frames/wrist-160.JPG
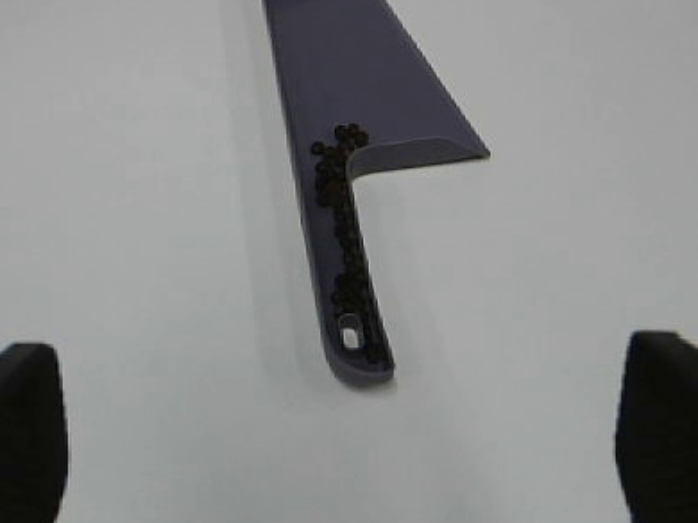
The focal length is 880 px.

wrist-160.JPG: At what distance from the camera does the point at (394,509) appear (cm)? 32.5
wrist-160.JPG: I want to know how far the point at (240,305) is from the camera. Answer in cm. 37.5
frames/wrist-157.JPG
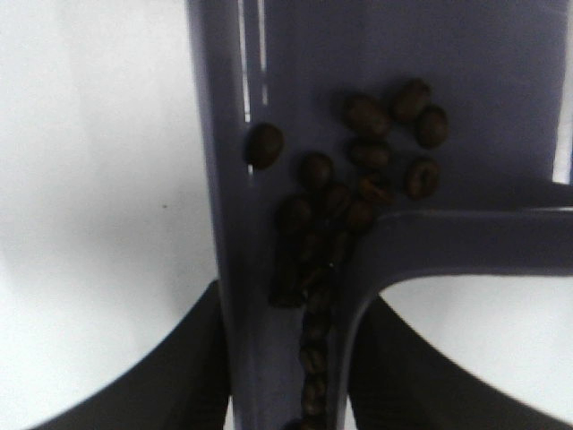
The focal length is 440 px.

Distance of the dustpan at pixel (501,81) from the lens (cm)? 10.3
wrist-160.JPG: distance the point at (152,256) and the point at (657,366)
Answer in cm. 30.4
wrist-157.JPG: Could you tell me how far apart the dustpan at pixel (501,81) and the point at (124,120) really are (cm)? 8.8
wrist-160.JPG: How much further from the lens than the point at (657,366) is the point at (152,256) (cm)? 27.7
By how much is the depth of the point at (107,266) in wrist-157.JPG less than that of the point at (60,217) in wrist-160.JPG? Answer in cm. 28.1
